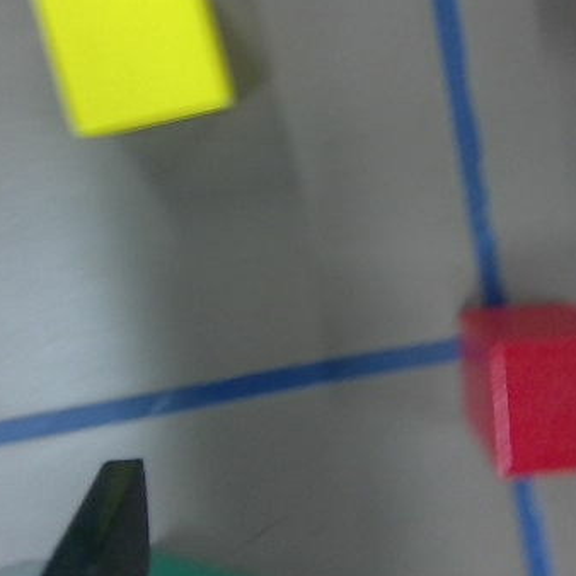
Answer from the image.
To line the gripper up with the red block located at <547, 394>, it needs to move 5.9 cm to the right.
The along-axis distance from the fingertips to the red block located at <547, 394> works out to 8.9 cm.
